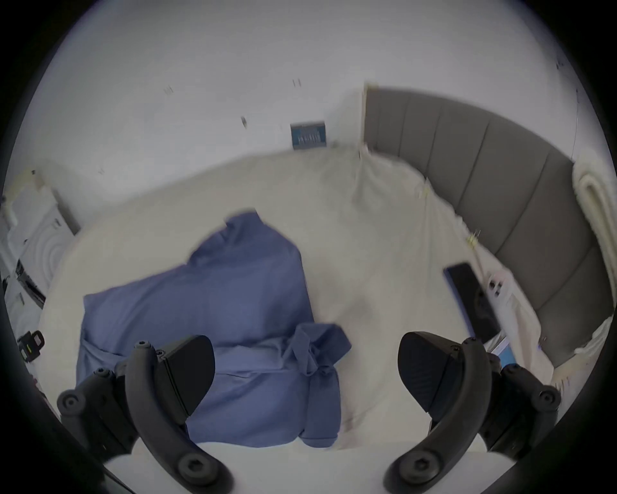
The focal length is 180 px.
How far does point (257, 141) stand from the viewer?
793 millimetres

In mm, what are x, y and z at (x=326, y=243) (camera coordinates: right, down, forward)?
(34, -8, 353)

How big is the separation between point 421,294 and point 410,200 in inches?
10.70

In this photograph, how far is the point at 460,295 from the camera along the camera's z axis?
244 millimetres

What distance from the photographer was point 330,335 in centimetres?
22.4

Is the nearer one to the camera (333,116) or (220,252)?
(220,252)

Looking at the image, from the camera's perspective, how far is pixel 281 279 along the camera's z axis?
0.297 m

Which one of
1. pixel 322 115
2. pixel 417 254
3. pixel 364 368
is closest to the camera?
pixel 364 368

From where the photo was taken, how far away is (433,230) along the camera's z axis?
345 mm

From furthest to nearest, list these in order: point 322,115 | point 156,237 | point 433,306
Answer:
1. point 322,115
2. point 156,237
3. point 433,306

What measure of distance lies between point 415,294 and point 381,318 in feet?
0.246

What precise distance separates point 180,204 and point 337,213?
0.542 m

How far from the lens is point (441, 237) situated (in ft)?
1.077

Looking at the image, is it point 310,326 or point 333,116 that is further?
point 333,116

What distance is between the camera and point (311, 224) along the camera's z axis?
15.50 inches

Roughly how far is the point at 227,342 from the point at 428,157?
0.652 meters

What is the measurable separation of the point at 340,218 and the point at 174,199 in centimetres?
63.7

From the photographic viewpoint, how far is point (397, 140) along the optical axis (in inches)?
21.15

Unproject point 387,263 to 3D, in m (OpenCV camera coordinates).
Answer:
(0.141, 0.028, 0.308)

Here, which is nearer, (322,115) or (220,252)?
(220,252)

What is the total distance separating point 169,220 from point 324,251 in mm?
501

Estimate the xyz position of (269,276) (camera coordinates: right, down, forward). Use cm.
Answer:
(-6.7, 4.9, 30.2)

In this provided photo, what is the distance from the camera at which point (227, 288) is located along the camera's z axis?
291 millimetres
